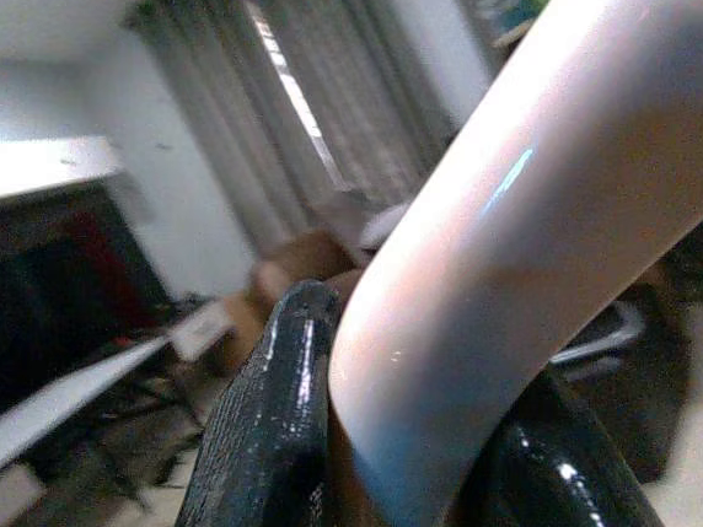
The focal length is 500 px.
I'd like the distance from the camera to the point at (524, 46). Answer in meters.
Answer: 0.063 m
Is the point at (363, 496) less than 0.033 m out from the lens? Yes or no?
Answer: no
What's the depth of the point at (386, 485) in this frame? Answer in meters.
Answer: 0.063 m
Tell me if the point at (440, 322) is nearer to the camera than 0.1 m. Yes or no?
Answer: yes
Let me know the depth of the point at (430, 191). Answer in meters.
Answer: 0.062 m
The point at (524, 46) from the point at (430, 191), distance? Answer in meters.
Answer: 0.022 m
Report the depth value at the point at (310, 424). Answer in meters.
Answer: 0.058 m
